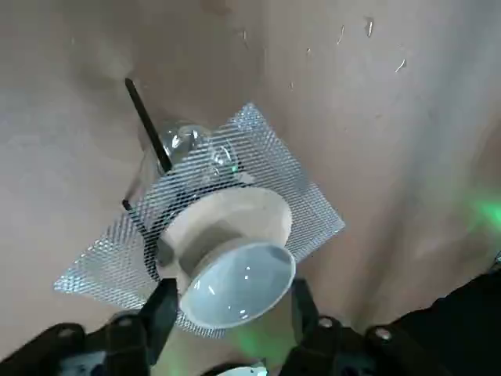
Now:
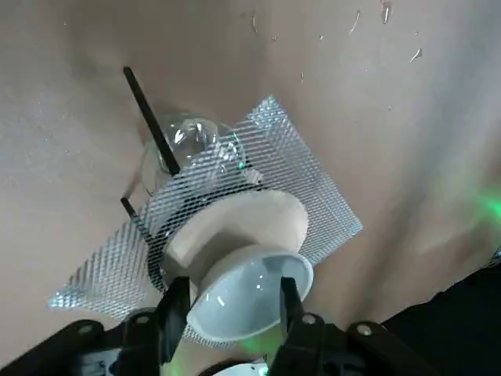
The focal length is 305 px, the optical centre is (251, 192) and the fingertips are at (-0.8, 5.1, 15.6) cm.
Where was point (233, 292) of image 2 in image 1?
[222, 281]
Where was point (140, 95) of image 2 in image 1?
[139, 103]
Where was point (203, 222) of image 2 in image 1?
[193, 215]
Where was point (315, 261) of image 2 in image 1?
[300, 256]
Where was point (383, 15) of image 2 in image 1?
[367, 28]
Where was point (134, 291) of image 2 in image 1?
[131, 279]
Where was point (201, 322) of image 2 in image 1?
[193, 309]
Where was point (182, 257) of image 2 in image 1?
[174, 247]
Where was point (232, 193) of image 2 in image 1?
[219, 189]
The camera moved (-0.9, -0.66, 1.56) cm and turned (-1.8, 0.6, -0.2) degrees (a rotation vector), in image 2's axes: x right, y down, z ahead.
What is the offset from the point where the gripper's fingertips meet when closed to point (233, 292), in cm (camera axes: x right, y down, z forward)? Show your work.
Same point in image 1: (222, 281)
Lens distortion: small
Corrected for the turn = (222, 281) rotated by (1.8, -0.6, 0.2) degrees = (219, 271)
Disparity in y = 271 - 292 = -21 px
Pixels from centre = 271 - 192 = 79 px
Depth = (focal length * move down - pixels from centre * move ahead) / disparity = (305 * (-0.66) - 79 * 1.56) / (-21) = (-201.3 - 123.24) / (-21) = -324.54 / (-21) = 15.5 cm
Right of the camera = (x - centre x) * depth / focal length = (233 - 251) * 15.5 / 305 = -0.9 cm
Down from the camera = (y - centre y) * depth / focal length = (292 - 192) * 15.5 / 305 = 5.1 cm
From the fingertips = (right, down, depth) - fingertips = (-0.9, 5.1, 15.5) - (-0.8, 5.1, 15.6) = (-0.1, 0.0, -0.1) cm
Is that point where the fingertips would close? yes
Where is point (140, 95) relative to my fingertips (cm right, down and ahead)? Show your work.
Same point in image 1: (139, 103)
Lens distortion: small
Corrected for the turn = (139, 103) rotated by (1.8, -0.6, 0.2) degrees = (135, 92)
Disparity in x = 135 - 140 = -5 px, too small to triangulate
Depth by eye ~ 18.8 cm
Right of the camera = (x - centre x) * depth / focal length = (140 - 251) * 18.8 / 305 = -6.8 cm
Down from the camera = (y - centre y) * depth / focal length = (95 - 192) * 18.8 / 305 = -6.0 cm
From the fingertips = (right, down, depth) - fingertips = (-6.8, -6.0, 18.8) - (-0.8, 5.1, 15.6) = (-6.0, -11.1, 3.2) cm
Is that point where the fingertips would close? no
